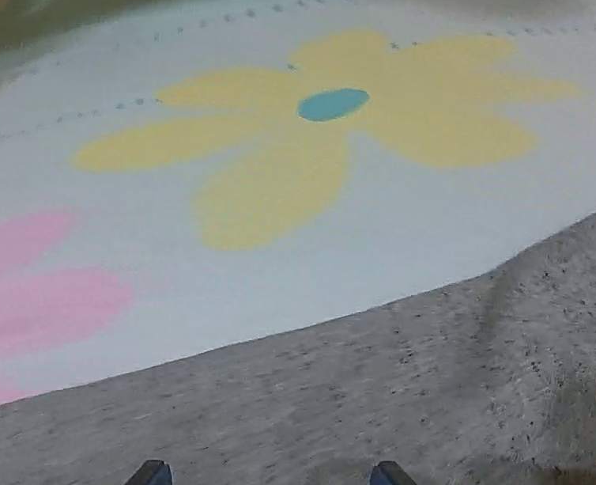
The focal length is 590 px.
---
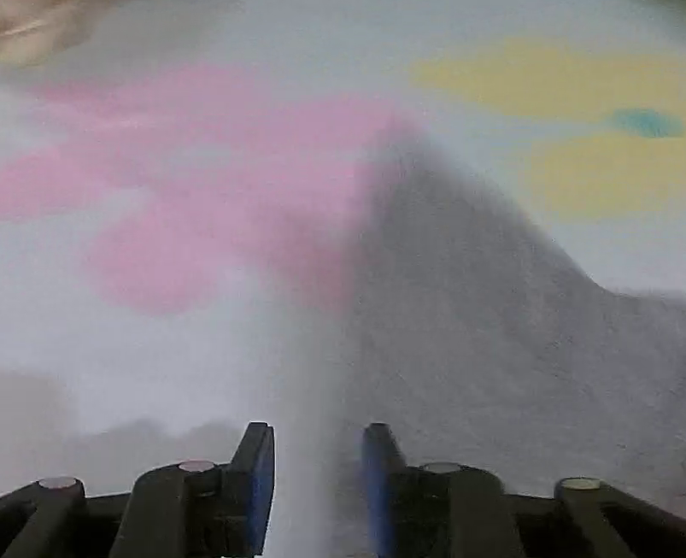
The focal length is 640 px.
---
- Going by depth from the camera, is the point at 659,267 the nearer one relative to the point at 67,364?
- No
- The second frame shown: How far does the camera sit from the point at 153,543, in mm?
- 75 mm
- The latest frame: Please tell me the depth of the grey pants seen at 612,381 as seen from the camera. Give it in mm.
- 270 mm
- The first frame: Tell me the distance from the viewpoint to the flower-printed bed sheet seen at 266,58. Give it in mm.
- 459 mm
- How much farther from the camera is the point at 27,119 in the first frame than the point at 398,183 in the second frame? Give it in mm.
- 110 mm
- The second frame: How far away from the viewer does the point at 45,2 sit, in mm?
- 444 mm
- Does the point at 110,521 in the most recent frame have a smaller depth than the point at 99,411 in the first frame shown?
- Yes
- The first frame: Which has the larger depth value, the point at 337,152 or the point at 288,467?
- The point at 337,152
